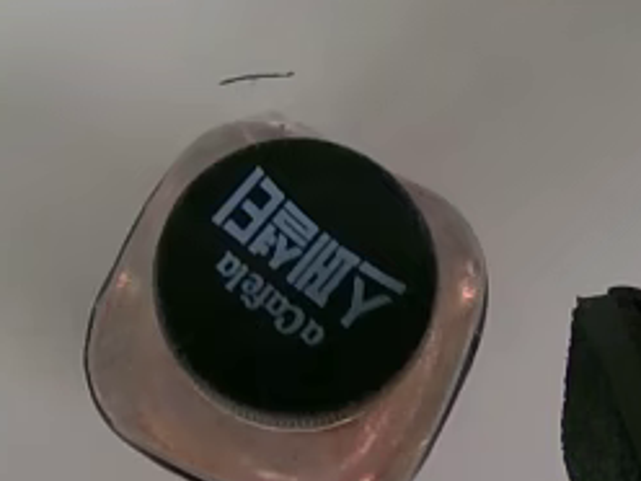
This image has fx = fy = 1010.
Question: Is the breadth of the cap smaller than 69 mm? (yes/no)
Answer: Yes.

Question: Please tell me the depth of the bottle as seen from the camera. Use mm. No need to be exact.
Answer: ~130 mm.

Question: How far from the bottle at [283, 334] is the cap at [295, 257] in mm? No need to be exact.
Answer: ~10 mm.

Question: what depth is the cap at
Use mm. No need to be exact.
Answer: ~133 mm.

